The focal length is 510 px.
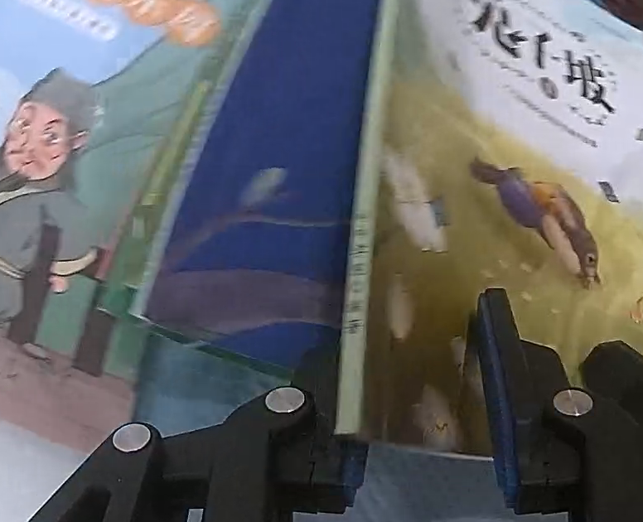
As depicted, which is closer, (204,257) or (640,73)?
(204,257)

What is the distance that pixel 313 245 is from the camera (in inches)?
5.32

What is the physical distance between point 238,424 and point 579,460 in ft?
0.178

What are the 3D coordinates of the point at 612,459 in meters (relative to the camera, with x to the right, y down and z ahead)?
(0.040, 0.031, 0.062)

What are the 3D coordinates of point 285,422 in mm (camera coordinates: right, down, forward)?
(-7, 27, 82)

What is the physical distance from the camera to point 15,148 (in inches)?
5.59

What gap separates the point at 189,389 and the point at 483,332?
0.316ft

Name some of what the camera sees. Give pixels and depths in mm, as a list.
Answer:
- poem book (5, 85): 141 mm
- dark blue book (278, 152): 135 mm

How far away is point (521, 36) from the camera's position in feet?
0.573

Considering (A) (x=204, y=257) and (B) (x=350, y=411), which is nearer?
(B) (x=350, y=411)

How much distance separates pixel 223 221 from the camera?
0.417ft

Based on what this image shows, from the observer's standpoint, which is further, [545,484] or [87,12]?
[87,12]

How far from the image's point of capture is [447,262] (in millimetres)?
131

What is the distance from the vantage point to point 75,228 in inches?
5.87

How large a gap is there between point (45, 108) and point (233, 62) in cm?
6.9

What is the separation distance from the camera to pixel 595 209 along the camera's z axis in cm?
16.5

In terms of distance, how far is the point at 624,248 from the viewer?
6.44 inches

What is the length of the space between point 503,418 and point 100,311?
121 mm
